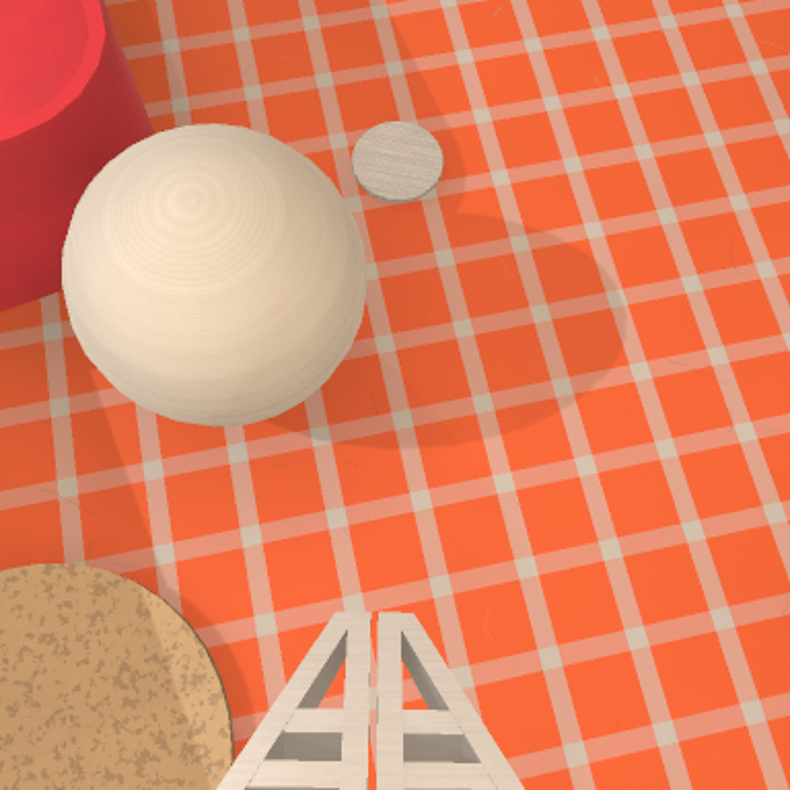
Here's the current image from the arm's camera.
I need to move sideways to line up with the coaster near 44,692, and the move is 7.6 centimetres to the left.
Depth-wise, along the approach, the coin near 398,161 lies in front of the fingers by 16.1 centimetres.
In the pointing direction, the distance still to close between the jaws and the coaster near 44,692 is 4.4 centimetres.
